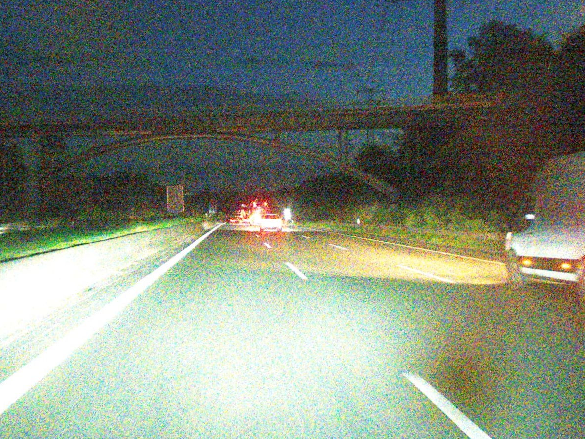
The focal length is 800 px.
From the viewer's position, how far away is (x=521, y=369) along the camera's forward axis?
8183 millimetres

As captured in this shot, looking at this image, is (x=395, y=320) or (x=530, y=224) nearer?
(x=395, y=320)

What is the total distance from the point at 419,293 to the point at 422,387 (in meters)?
8.73

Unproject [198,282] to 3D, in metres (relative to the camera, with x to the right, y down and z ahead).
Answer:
(-2.08, 1.33, 17.64)

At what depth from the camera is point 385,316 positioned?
40.1 ft

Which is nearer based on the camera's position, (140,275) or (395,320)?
(395,320)

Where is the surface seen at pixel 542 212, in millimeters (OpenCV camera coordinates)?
(5072, -134, 16564)

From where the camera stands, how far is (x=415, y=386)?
725 cm

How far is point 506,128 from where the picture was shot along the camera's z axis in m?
46.0

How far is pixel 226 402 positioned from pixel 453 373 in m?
2.53

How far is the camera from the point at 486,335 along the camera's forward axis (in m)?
10.5

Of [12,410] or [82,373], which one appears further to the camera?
[82,373]

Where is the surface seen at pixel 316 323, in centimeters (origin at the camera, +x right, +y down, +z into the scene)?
(33, 140, 1141)

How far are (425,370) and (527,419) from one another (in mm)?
1870

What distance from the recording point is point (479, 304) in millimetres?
14213

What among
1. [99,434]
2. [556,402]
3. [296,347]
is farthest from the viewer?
[296,347]

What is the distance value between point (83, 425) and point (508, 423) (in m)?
3.14

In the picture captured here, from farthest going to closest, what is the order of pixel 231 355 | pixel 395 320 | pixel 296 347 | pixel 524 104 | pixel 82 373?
pixel 524 104
pixel 395 320
pixel 296 347
pixel 231 355
pixel 82 373

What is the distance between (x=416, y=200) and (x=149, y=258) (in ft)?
152

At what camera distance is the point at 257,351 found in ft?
29.2

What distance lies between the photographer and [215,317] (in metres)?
11.8

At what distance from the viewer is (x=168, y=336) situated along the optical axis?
9919mm

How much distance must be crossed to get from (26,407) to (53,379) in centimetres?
103
